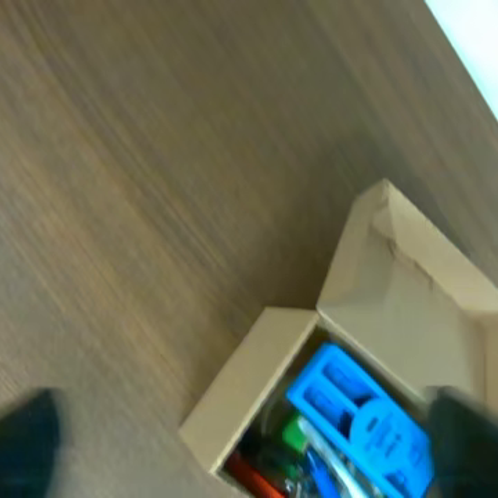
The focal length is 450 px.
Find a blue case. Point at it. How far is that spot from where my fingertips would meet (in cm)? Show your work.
Where the fingertips would meet: at (246, 409), depth ≈ 9.5 cm
Blue case: at (334, 393), depth ≈ 33.1 cm
Ahead = object depth - fingertip depth = 33.1 - 9.5 = 23.6 cm
Right of the fingertips ≈ 6.2 cm
Down from the fingertips ≈ 7.2 cm
Total distance = sqrt(ahead^2 + right^2 + down^2) = sqrt(23.6^2 + 6.2^2 + 7.2^2) = 25.4 cm
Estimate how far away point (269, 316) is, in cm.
40.6
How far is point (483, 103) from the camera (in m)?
0.547
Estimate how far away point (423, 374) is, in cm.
36.6
